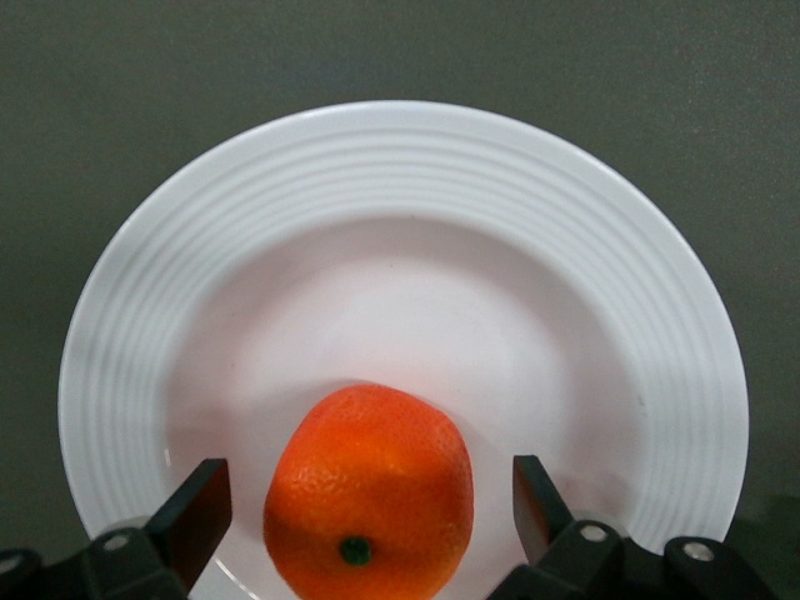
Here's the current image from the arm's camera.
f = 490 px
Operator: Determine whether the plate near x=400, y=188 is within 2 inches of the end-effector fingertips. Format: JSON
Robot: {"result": false}
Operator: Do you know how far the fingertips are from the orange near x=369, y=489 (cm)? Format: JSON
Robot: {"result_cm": 3.6}
